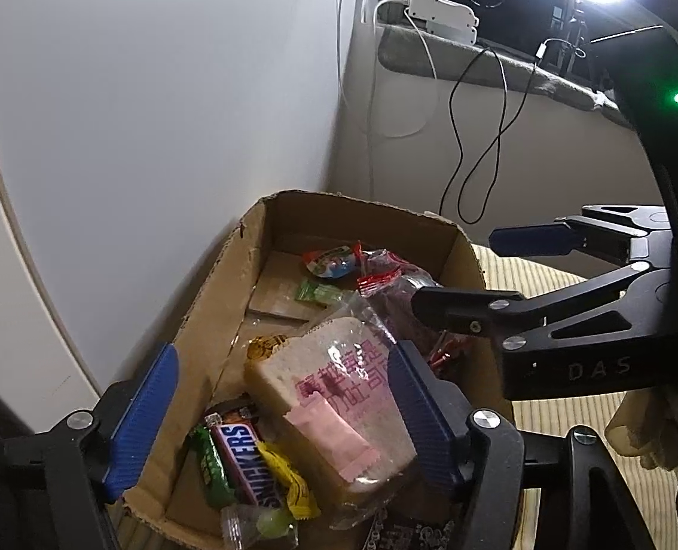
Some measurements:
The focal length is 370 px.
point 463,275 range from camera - 0.273 m
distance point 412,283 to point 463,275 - 0.073 m
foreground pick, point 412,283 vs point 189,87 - point 189,87
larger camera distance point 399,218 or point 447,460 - point 399,218
